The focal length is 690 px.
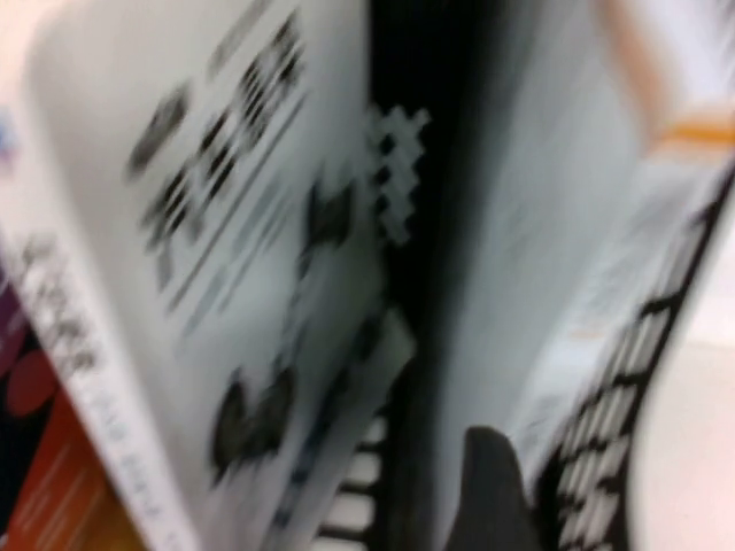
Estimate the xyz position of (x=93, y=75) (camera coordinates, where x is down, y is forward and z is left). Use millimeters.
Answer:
(-38, 123, 48)

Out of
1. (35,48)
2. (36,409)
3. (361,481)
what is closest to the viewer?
(35,48)

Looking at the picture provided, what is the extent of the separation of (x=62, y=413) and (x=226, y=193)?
0.394 ft

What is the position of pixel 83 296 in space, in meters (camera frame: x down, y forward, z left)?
(0.001, 0.135, 0.054)

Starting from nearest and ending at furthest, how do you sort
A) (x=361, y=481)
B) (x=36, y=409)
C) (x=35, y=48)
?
(x=35, y=48)
(x=36, y=409)
(x=361, y=481)

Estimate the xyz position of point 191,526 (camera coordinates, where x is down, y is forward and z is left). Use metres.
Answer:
(0.068, 0.202, 0.050)

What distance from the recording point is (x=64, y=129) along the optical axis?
120mm

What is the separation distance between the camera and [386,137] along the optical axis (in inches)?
12.74

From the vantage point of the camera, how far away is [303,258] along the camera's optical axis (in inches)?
10.05

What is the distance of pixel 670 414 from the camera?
393 millimetres

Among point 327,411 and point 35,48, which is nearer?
point 35,48

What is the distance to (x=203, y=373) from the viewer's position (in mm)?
192

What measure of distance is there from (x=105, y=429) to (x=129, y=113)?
73 millimetres

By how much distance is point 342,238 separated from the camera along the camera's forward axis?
298mm

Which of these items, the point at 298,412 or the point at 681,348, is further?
the point at 681,348

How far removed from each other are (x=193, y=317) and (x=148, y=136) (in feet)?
0.173

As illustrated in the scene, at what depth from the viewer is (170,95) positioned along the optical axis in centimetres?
14.9

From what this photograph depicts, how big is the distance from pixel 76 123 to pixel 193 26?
0.140 feet

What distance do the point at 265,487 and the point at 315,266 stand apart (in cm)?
8.5

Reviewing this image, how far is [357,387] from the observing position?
1.168 feet

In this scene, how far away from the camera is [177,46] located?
147 mm

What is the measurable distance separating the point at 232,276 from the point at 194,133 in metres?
0.049

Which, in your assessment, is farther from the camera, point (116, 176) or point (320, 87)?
point (320, 87)
